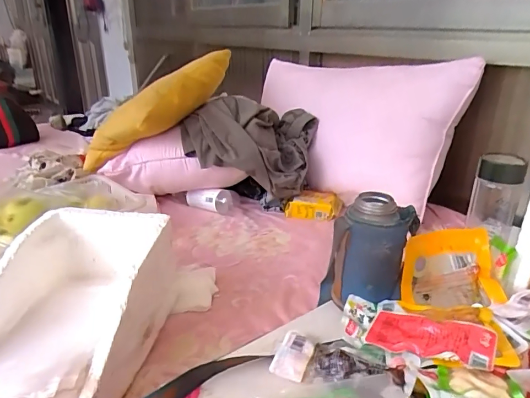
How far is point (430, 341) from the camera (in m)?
0.47
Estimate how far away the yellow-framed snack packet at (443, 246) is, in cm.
57.7
